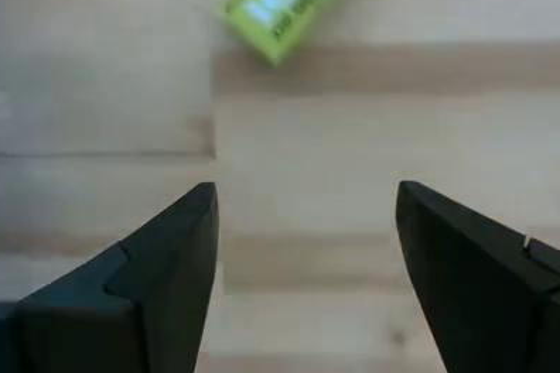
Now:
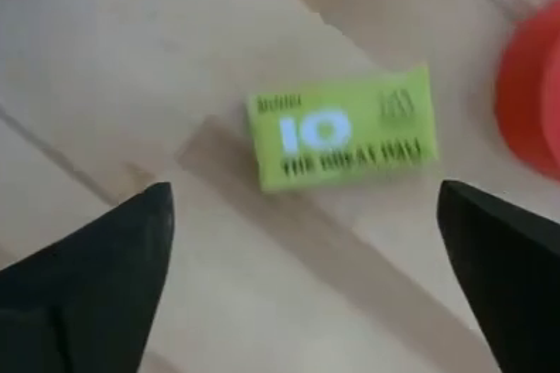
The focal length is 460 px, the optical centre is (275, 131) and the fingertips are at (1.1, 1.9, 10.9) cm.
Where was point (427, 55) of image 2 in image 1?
out of view
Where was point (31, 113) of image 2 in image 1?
[109, 140]
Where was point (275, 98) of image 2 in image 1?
out of view
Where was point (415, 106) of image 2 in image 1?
out of view
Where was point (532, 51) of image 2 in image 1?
out of view
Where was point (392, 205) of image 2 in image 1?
out of view
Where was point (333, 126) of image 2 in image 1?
out of view
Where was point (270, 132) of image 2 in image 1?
[246, 20]
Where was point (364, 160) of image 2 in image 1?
out of view
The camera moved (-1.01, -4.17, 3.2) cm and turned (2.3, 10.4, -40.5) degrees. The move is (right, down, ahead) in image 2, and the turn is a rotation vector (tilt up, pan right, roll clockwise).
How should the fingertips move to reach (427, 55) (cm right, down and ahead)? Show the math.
In image 1: out of view, so can't triangulate
Estimated depth ≈ 14.6 cm
Right of the camera = (x - centre x) * depth / focal length = (427 - 275) * 14.6 / 460 = 4.8 cm
Down from the camera = (y - centre y) * depth / focal length = (55 - 131) * 14.6 / 460 = -2.4 cm
From the fingertips = (right, down, depth) - fingertips = (4.8, -2.4, 14.6) - (1.1, 1.9, 10.9) = (3.7, -4.3, 3.7) cm
Between the fingers? no
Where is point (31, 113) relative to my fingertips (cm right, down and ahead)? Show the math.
In image 1: (109, 140)
Lens distortion: small
Corrected for the turn = (109, 140) rotated by (-2.3, -10.4, 40.5) degrees = (46, 10)
Parallax in y = 10 - 113 = -103 px
Pixels from centre = 10 - 131 = -121 px
Depth = (focal length * move down - pixels from centre * move ahead) / parallax = (460 * (-4.17) - (-121) * 3.2) / (-103) = (-1918.2 - (-387.2)) / (-103) = -1531 / (-103) = 14.9 cm
Right of the camera = (x - centre x) * depth / focal length = (31 - 275) * 14.9 / 460 = -7.9 cm
Down from the camera = (y - centre y) * depth / focal length = (113 - 131) * 14.9 / 460 = -0.6 cm
From the fingertips = (right, down, depth) - fingertips = (-7.9, -0.6, 14.9) - (1.1, 1.9, 10.9) = (-9.0, -2.5, 4.0) cm
Between the fingers? no
